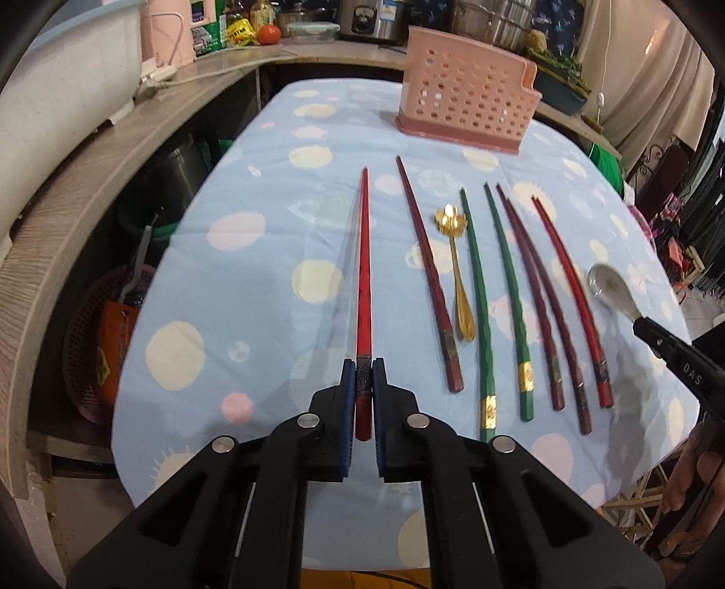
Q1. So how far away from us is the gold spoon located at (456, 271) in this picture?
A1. 0.200 metres

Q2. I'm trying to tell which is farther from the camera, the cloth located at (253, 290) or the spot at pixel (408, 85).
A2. the spot at pixel (408, 85)

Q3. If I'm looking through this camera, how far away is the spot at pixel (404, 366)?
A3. 0.159 metres

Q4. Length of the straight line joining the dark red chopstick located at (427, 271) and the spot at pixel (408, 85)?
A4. 0.249 metres

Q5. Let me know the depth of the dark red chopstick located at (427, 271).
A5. 0.195 metres

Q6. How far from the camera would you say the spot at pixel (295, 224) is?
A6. 0.209 metres

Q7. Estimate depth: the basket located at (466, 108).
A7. 0.274 metres

